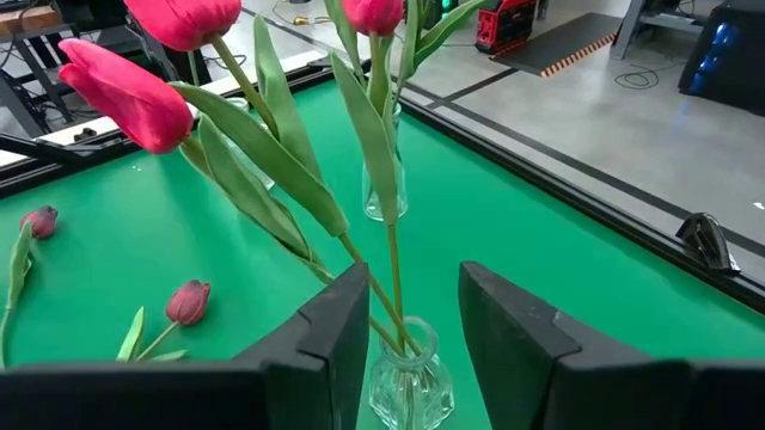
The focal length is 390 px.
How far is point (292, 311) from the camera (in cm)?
40.2
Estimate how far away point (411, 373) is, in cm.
27.3
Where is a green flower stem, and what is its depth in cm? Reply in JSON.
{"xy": [251, 94], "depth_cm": 16.5}
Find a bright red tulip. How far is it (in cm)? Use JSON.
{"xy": [132, 96], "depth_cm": 13.5}
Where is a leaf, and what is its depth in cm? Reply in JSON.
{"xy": [132, 344], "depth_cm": 36.2}
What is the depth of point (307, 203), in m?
0.189
